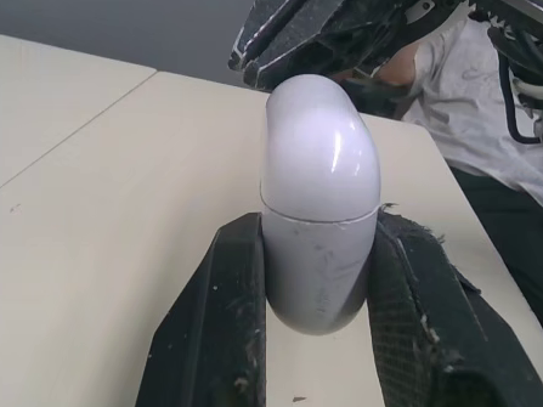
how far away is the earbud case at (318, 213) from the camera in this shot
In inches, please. about 3.0in
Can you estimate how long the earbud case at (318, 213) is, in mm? about 48mm
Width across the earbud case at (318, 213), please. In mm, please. about 19mm
